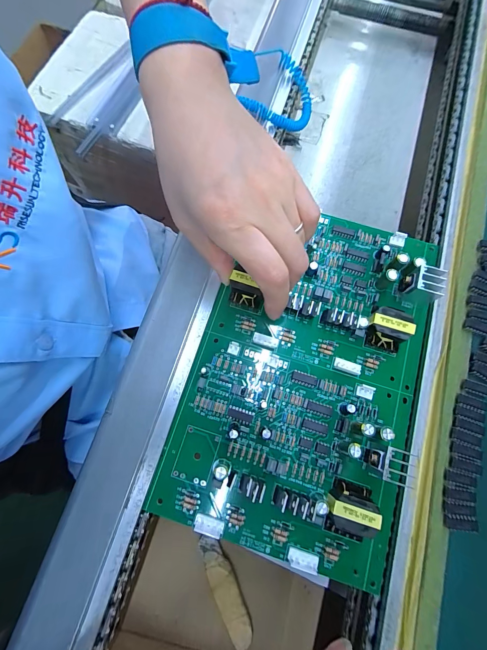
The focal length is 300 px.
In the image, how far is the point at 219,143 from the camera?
6.30 inches

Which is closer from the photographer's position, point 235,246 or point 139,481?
point 235,246

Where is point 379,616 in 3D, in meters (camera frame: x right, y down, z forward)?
(0.088, 0.188, 0.197)

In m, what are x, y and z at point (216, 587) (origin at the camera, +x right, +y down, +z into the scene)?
(-0.024, 0.236, 0.274)

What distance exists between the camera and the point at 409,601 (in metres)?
0.187

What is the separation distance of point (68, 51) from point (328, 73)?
1.816ft

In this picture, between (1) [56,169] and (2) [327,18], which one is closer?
(1) [56,169]

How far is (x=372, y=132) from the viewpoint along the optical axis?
1.384 ft

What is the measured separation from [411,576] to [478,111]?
384 millimetres

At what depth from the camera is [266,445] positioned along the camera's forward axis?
218 millimetres

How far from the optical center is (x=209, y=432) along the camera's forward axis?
221 mm

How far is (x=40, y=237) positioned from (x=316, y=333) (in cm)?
19.7

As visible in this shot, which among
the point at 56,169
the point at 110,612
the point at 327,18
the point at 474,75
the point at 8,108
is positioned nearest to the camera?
the point at 8,108

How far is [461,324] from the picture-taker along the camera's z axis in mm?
229

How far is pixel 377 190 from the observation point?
39.0cm

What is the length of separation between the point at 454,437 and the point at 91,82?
826mm

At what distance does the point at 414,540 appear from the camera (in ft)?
0.646

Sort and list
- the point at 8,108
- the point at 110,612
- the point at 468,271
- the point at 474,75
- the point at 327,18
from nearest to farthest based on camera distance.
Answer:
1. the point at 8,108
2. the point at 110,612
3. the point at 468,271
4. the point at 474,75
5. the point at 327,18

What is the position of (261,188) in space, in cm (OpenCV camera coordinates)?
(1.0, -7.1, 15.9)

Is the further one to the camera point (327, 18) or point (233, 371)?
point (327, 18)

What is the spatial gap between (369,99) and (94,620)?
24.79 inches

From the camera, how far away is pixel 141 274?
0.344 meters
